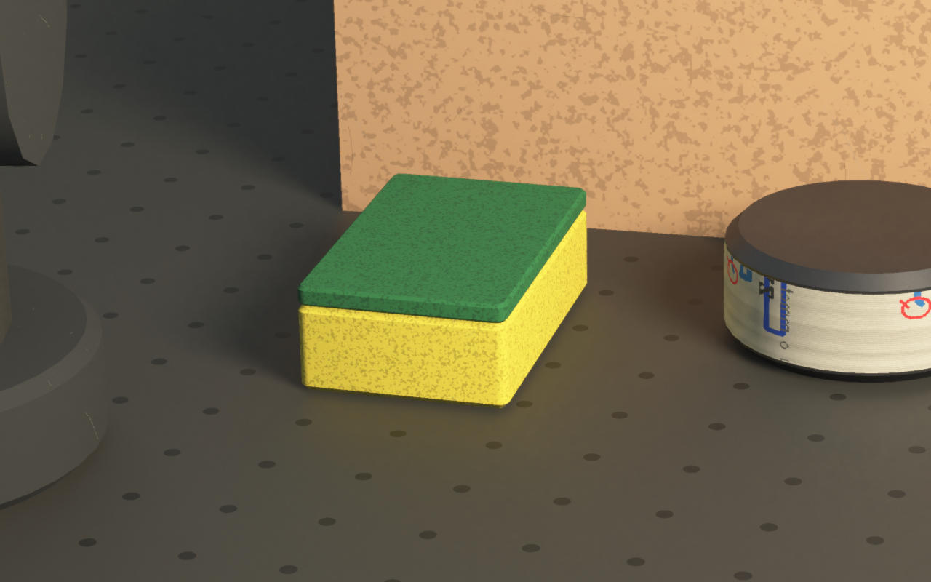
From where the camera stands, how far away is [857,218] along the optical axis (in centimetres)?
98.9

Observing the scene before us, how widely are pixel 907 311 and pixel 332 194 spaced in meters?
0.245

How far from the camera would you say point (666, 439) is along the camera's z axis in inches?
36.61

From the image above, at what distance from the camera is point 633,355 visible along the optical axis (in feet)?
3.231

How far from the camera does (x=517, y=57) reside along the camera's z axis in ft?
3.493

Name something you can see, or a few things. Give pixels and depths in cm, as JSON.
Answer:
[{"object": "sponge", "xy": [444, 290], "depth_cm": 94.8}]

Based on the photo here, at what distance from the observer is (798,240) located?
0.974 meters

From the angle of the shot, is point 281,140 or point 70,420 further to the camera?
point 281,140

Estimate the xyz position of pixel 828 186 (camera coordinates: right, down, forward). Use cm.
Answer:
(11.3, -3.3, 101.5)

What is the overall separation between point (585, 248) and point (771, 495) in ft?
0.514

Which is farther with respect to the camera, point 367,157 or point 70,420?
point 367,157

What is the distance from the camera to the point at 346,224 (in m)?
1.090

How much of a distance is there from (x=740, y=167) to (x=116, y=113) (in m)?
0.260

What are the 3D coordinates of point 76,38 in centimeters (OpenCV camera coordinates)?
(-15.3, -10.0, 128.2)

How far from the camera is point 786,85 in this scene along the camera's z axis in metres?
1.045

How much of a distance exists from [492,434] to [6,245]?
223 mm

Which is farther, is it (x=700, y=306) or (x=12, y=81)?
(x=700, y=306)

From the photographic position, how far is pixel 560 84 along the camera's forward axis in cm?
106.5
